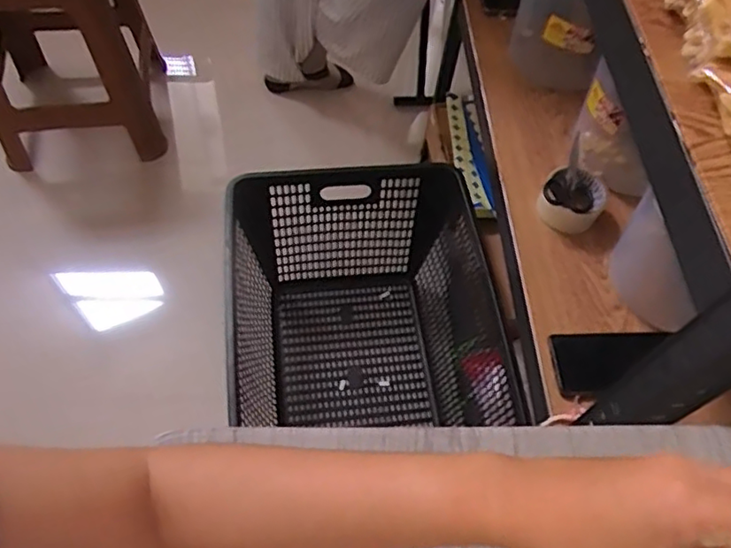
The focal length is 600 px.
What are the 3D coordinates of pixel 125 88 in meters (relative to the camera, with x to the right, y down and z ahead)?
(-0.565, -0.436, 1.422)

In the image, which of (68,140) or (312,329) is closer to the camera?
(312,329)

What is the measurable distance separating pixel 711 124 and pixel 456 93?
1.031 m

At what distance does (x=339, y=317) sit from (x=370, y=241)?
18.7 centimetres

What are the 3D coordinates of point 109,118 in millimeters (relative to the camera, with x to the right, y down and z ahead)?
(-619, -375, 1462)

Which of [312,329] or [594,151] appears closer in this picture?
[594,151]

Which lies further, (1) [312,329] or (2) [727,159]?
(1) [312,329]

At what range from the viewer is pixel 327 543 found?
301 mm

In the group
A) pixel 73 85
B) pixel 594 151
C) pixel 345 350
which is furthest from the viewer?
pixel 73 85

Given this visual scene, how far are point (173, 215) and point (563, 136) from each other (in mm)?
1155

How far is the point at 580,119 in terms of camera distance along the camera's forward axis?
3.115 ft

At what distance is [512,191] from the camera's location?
36.40 inches

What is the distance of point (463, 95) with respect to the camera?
1.435 metres

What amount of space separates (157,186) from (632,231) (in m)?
1.287

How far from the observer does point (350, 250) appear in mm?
1349

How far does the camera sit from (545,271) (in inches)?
32.75

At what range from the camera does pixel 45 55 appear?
1587mm

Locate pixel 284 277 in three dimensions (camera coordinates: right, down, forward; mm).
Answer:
(-184, 9, 1372)

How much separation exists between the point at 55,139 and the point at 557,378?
1.304 metres

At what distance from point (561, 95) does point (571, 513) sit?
2.963 feet

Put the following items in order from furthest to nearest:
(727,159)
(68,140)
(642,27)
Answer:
(68,140), (642,27), (727,159)

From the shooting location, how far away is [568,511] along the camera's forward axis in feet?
0.874

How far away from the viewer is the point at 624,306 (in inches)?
32.65
